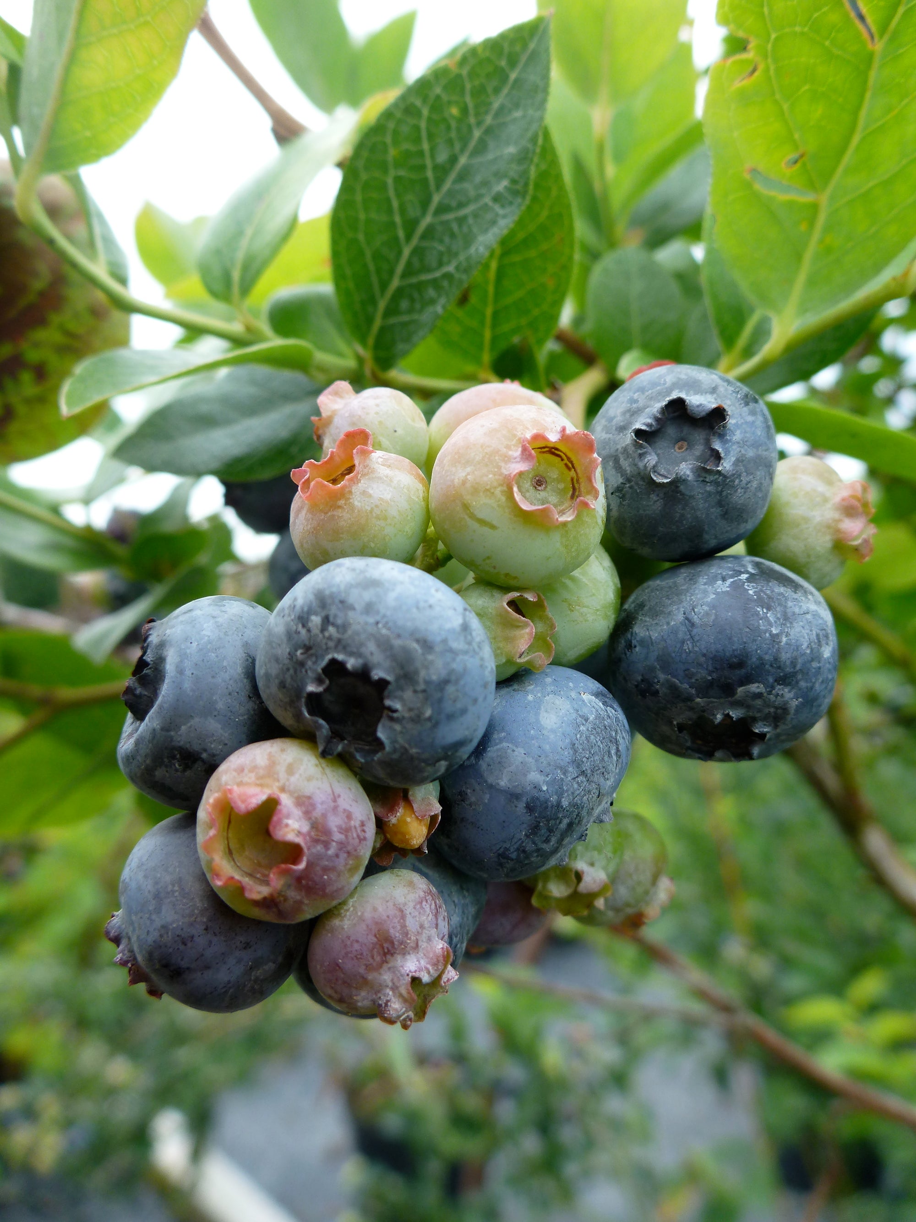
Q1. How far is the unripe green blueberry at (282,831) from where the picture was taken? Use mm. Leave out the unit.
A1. 72

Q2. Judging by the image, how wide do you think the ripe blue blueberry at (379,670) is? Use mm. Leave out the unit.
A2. 16

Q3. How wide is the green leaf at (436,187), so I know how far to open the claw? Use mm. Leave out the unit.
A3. 16

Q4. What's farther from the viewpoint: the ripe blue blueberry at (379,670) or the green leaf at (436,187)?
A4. green leaf

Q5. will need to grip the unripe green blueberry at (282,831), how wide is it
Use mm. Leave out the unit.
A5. 12

